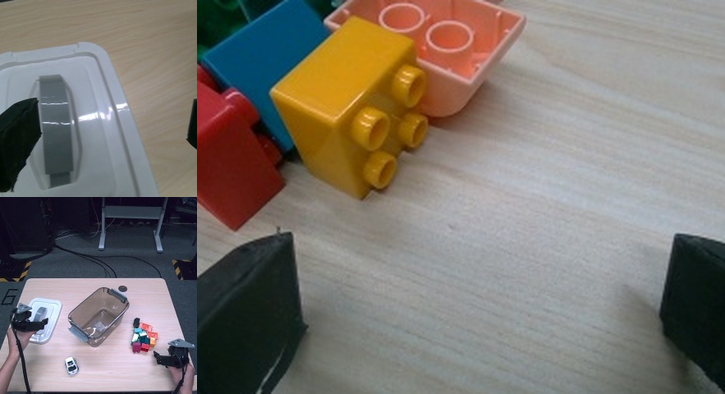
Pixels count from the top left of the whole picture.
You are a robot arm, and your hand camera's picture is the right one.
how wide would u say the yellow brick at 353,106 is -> 4.0 cm
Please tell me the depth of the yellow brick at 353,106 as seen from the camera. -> 8.9 cm
